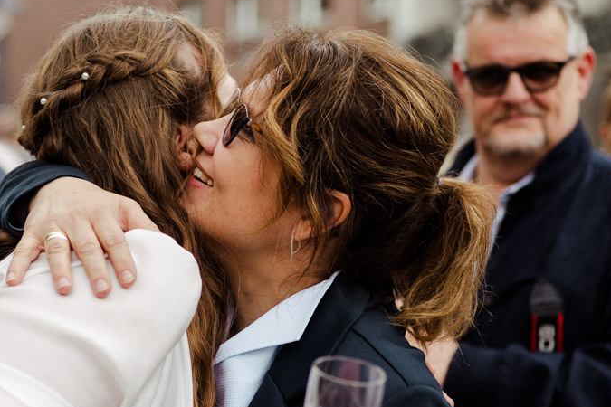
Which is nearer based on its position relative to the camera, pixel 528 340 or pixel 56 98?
pixel 56 98

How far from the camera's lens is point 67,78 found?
1672mm

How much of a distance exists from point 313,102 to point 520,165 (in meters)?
1.37

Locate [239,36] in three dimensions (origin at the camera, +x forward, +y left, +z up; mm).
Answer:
(29890, 1932, 4766)

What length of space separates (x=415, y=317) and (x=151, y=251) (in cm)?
65

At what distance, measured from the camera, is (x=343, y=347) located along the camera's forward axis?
1654 millimetres

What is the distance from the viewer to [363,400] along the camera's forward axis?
123 cm

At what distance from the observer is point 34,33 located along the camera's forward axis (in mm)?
40185

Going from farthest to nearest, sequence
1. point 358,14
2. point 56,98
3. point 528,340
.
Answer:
1. point 358,14
2. point 528,340
3. point 56,98

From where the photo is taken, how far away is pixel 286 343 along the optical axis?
5.61 ft

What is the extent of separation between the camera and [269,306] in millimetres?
1844

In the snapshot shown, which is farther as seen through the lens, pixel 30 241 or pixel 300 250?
pixel 300 250

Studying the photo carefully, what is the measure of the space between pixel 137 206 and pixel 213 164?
0.24 metres

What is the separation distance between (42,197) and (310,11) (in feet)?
91.1

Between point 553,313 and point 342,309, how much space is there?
1071 millimetres

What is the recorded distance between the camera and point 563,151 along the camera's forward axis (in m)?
2.88

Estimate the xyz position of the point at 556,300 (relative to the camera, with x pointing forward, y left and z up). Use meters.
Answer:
(2.65, -0.62, -0.25)

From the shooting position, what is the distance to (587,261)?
8.79ft

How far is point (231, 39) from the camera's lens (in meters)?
29.8

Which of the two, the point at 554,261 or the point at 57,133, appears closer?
the point at 57,133

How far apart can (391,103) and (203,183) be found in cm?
34

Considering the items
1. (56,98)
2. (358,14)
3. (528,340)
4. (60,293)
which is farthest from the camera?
(358,14)

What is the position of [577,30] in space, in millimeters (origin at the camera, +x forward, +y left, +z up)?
(3151, -780, 497)
